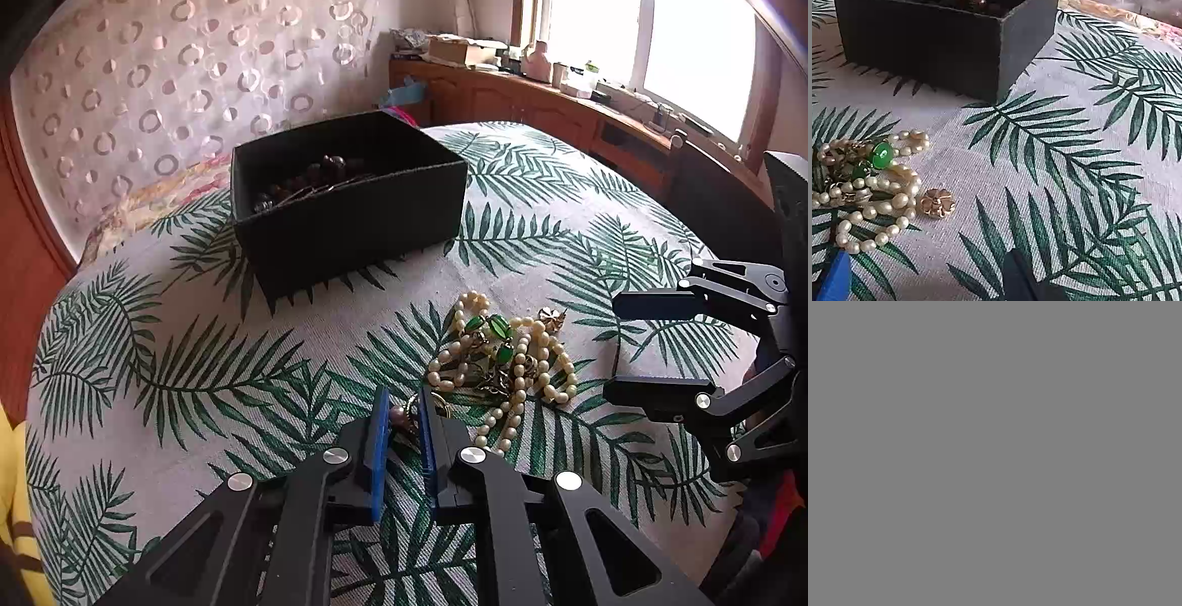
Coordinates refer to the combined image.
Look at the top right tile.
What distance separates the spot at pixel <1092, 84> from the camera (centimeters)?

24.6cm, roughly.

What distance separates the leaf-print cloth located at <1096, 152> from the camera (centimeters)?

19.0cm, roughly.

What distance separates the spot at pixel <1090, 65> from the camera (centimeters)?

26.8cm, roughly.

